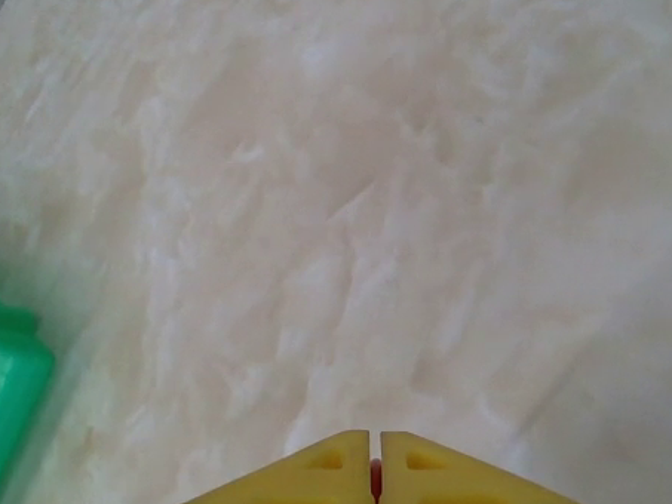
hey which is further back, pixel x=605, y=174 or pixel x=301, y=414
pixel x=301, y=414
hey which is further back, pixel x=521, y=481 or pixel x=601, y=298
pixel x=601, y=298
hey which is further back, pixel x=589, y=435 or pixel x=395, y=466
pixel x=589, y=435
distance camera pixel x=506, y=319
169 millimeters
